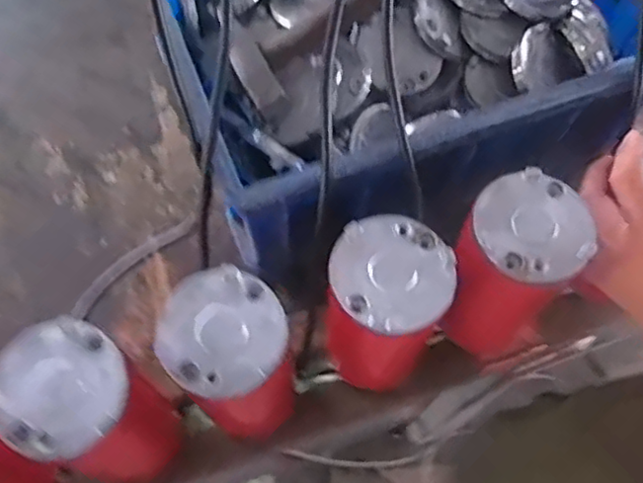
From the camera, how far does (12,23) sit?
0.68m

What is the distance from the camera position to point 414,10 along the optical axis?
0.55m

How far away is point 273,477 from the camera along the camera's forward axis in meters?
1.20

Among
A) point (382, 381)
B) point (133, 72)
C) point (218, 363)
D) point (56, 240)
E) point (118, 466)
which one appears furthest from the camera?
point (133, 72)

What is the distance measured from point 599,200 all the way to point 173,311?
301 mm

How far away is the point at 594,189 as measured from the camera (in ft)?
1.48

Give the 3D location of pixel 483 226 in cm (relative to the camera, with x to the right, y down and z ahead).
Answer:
(10.2, -0.9, 39.7)

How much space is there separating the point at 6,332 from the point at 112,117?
0.763 ft

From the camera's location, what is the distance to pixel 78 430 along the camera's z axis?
1.123ft

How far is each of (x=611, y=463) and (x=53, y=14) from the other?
2.348ft

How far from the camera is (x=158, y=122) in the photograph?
626mm

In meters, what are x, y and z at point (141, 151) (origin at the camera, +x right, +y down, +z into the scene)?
(-0.177, -0.088, 0.616)

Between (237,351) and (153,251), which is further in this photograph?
(153,251)

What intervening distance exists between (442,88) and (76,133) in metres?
0.36

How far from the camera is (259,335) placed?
0.37 meters

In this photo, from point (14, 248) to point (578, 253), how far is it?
0.48 m

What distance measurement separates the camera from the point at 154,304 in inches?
22.07

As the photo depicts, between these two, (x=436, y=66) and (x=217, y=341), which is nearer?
(x=217, y=341)

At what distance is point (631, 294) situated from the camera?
43.7 centimetres

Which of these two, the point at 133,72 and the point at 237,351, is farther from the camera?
the point at 133,72

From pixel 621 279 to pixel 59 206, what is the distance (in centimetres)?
48.5

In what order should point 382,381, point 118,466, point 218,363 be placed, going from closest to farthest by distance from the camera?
point 218,363 < point 118,466 < point 382,381

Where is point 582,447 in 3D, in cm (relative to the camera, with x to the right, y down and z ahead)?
(22.6, 17.9, 54.7)
